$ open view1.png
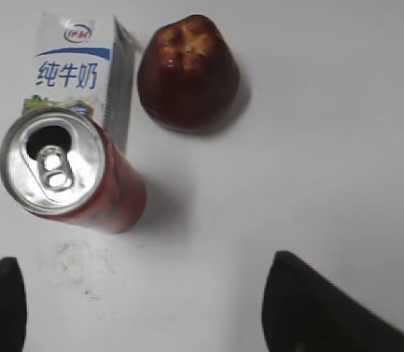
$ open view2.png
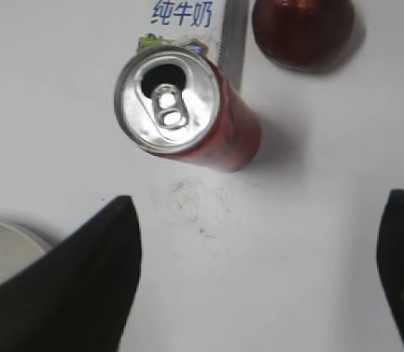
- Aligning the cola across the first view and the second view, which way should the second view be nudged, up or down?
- Down.
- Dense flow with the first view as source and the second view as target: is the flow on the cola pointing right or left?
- Right.
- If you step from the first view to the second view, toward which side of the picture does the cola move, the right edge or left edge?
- Right edge.
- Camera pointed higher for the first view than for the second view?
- Yes.
